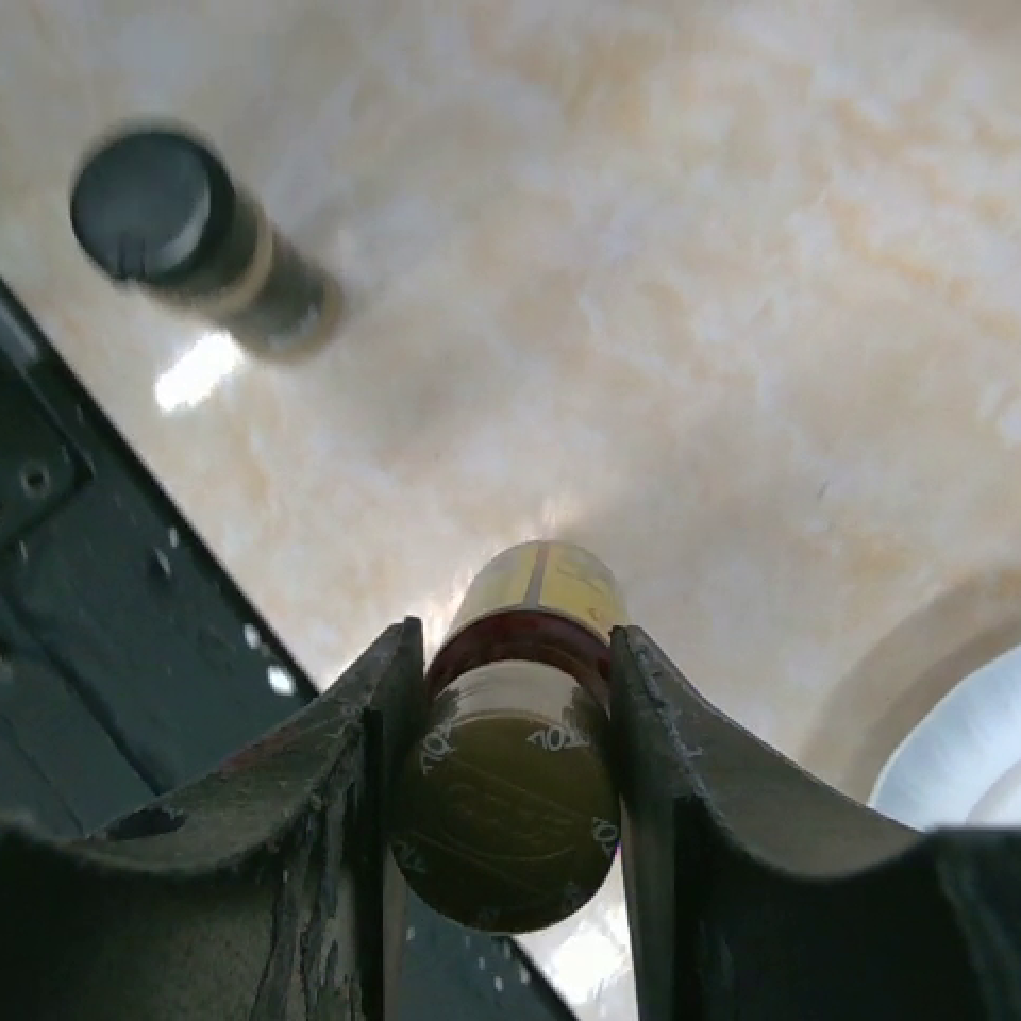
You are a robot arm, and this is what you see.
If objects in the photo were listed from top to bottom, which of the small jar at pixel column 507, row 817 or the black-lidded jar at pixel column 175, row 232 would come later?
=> The small jar.
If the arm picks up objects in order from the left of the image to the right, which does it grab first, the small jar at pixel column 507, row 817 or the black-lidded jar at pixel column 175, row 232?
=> The black-lidded jar.
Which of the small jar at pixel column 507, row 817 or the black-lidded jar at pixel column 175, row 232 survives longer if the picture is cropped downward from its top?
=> The small jar.
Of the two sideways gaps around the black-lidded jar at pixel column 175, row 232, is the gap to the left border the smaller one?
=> Yes.
